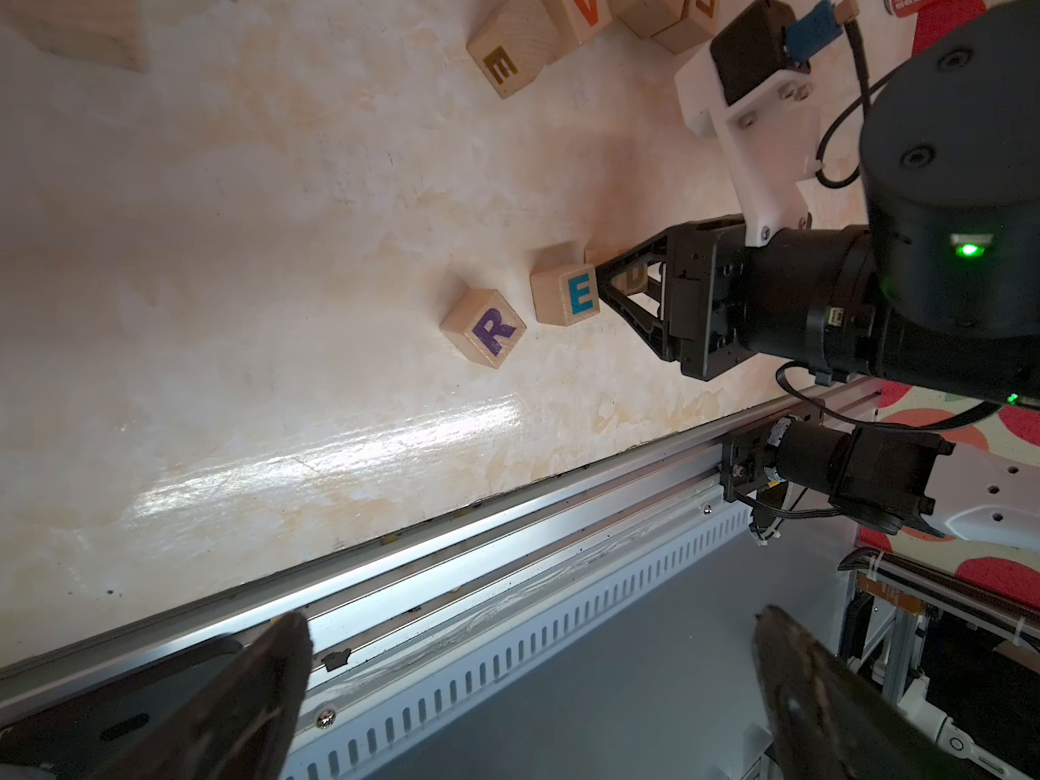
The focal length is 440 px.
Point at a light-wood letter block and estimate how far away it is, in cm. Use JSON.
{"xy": [565, 288], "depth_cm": 25.0}
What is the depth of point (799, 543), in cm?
57.9
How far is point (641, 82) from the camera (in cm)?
29.1
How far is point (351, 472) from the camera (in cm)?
22.9
